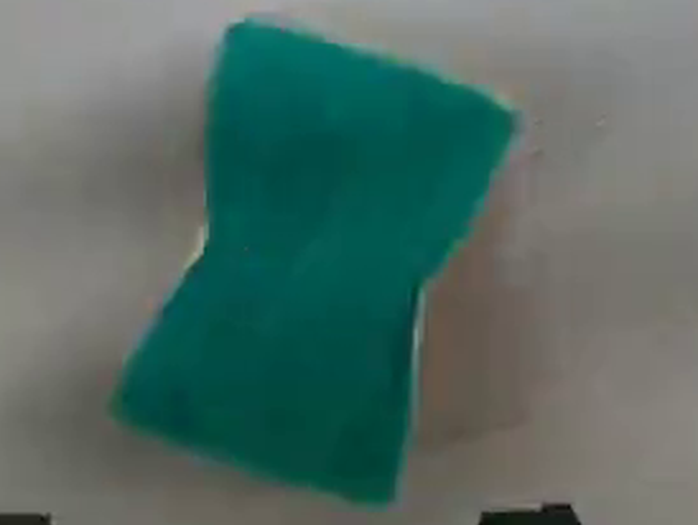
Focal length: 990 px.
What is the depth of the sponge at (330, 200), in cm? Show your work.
Actual span ≈ 10.2 cm
Edge pixels: (244, 468), (378, 55)
Apparent span = √((378 − 244)² + (468 − 55)²) = 434 px
Distance = focal length × actual span / apparent span = 990 × 10.2 / 434 = 23.3 cm
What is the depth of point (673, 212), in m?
0.256
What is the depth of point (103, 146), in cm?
25.3
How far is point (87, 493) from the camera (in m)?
0.271
